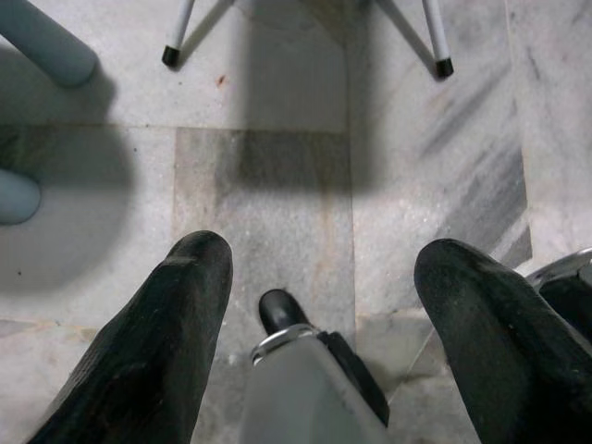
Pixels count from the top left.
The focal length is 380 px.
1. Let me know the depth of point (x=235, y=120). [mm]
667 mm.
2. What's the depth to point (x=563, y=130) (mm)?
687 mm.
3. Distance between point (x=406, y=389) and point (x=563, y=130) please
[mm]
549 mm.
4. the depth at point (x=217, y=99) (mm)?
671 mm.
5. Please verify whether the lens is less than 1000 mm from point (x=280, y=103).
Yes.
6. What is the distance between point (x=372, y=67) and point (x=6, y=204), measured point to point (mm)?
662 mm.
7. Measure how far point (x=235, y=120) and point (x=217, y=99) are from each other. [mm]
51 mm.
